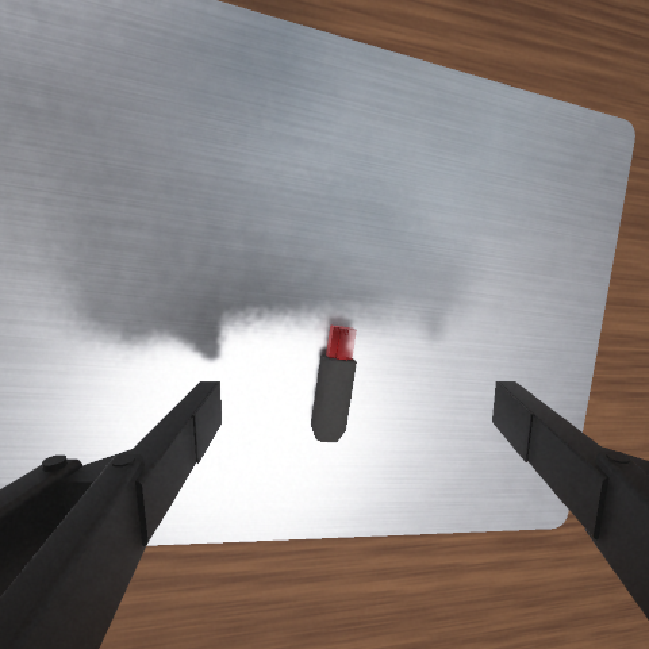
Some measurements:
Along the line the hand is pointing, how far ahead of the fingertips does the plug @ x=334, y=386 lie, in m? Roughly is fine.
around 0.04 metres

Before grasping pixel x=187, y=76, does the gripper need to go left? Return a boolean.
true

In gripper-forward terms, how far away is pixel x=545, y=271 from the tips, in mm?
around 86 millimetres

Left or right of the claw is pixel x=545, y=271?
right

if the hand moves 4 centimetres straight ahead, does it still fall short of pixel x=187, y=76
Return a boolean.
true

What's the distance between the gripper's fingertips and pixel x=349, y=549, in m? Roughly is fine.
around 0.11 metres

